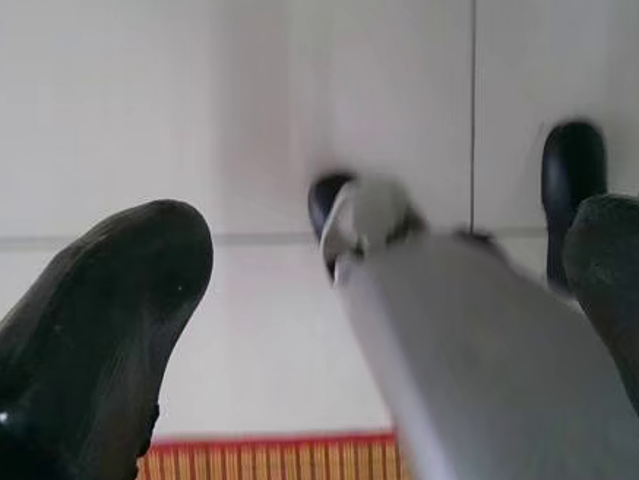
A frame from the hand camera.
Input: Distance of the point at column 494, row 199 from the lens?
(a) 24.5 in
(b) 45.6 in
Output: a
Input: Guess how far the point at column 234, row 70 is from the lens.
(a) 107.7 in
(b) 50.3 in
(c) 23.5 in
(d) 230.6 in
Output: c
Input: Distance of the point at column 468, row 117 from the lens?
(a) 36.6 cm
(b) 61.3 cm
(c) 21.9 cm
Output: b
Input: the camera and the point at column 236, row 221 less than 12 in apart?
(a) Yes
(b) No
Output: b
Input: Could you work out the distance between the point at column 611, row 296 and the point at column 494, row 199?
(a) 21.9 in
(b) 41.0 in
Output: a
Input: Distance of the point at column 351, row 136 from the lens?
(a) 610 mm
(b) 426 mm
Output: a
